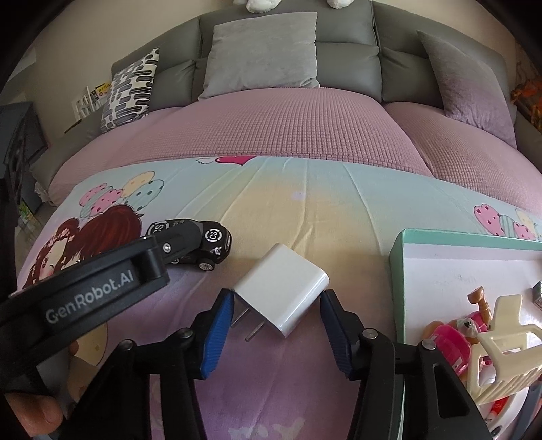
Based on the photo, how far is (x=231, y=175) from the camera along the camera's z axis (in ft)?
0.729

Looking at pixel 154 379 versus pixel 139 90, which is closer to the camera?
pixel 154 379

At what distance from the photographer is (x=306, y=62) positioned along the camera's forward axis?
1.546ft

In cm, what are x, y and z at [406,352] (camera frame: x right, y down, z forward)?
(5.3, 4.6, 6.2)

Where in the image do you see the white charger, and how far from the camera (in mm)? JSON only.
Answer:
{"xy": [283, 287], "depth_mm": 109}

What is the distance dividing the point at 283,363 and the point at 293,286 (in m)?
0.047

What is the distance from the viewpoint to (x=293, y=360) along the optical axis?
106mm

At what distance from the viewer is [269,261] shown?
0.119 m

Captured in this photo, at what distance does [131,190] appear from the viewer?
236mm

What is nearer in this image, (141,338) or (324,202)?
(141,338)

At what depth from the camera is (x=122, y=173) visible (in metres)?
0.292

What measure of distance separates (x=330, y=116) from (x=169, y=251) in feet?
1.222

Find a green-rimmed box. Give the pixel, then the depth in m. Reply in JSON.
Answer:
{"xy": [395, 267], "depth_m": 0.118}

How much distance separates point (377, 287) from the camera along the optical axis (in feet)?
0.414

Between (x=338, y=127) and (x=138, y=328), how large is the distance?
0.383 metres

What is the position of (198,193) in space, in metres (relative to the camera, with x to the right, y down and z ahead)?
(-0.081, -0.048, 0.207)

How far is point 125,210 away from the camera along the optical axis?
0.682 ft

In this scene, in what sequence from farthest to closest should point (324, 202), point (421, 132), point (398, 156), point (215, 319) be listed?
point (421, 132), point (398, 156), point (324, 202), point (215, 319)

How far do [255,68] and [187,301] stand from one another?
2.215ft
